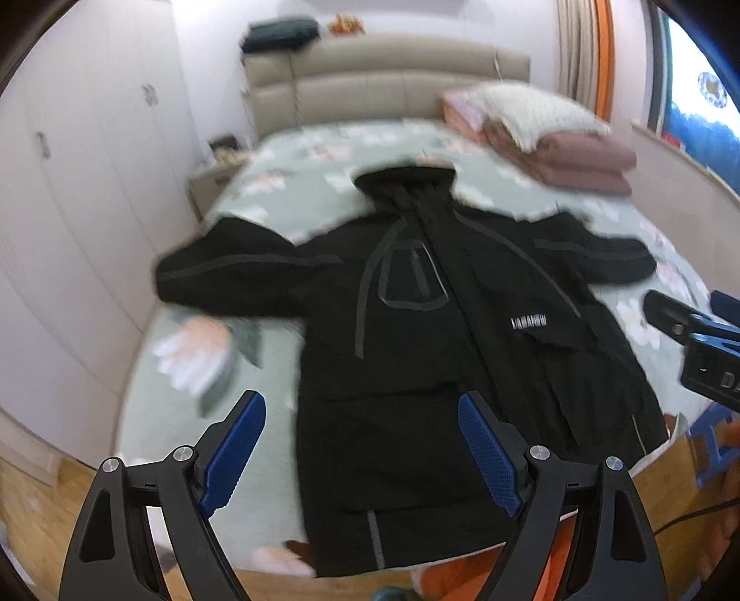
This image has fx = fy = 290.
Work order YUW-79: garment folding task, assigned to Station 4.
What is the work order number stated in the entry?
YUW-79

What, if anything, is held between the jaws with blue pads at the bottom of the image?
The jaws are open and are not holding anything.

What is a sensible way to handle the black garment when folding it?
Smooth it flat and fold the sleeves inward before folding the body.

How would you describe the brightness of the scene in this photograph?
Bright and well lit

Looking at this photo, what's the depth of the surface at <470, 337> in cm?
That's 38.0 cm.

